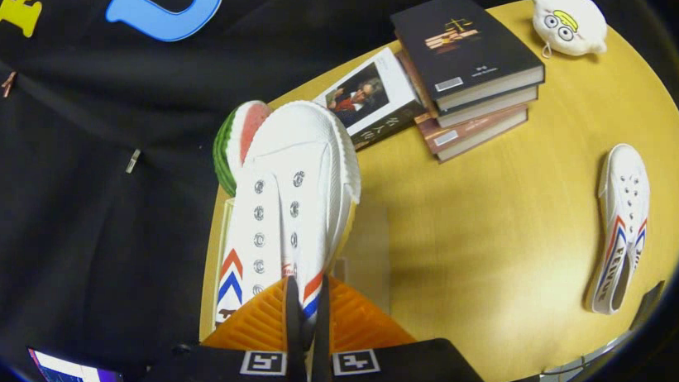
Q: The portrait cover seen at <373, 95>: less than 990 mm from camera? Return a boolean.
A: true
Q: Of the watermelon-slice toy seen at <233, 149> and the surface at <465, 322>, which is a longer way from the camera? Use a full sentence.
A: Of the watermelon-slice toy seen at <233, 149> and the surface at <465, 322>, the more distant from the viewpoint is the watermelon-slice toy seen at <233, 149>.
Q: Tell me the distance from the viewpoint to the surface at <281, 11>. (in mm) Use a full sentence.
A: The camera depth at the surface at <281, 11> is 551 mm.
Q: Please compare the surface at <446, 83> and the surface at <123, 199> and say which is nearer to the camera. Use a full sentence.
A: Depth-wise, of the surface at <446, 83> and the surface at <123, 199>, the nearer is the surface at <446, 83>.
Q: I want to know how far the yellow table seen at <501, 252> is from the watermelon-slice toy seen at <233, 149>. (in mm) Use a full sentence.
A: The 3D distance between the yellow table seen at <501, 252> and the watermelon-slice toy seen at <233, 149> comes to 563 mm.
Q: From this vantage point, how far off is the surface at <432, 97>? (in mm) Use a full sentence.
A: From the lens, the surface at <432, 97> is about 315 mm away.
